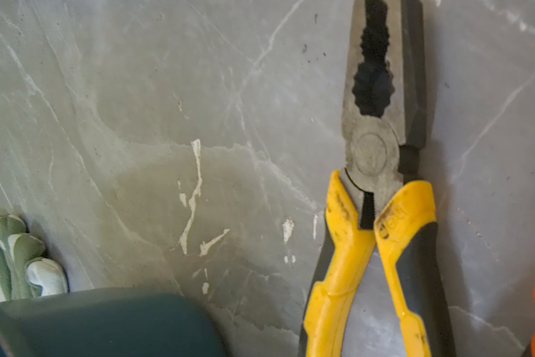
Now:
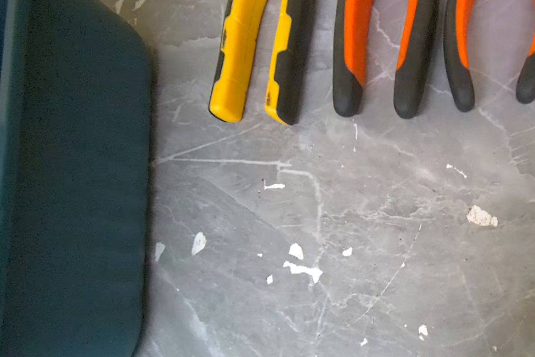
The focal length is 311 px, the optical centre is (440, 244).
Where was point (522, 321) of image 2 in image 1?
out of view
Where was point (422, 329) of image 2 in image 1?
out of view
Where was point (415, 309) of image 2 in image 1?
out of view
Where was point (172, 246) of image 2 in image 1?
out of view
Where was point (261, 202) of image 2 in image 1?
out of view
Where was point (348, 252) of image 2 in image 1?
out of view
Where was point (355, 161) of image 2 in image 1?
out of view
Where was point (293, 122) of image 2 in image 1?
out of view
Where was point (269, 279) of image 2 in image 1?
out of view
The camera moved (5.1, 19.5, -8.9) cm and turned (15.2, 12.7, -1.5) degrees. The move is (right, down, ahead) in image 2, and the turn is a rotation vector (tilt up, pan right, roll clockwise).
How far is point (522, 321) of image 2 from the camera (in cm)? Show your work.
Match in image 1: out of view, so can't triangulate
Estimated depth ≈ 14.4 cm
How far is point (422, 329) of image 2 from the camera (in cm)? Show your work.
Match in image 1: out of view, so can't triangulate
Estimated depth ≈ 15.2 cm
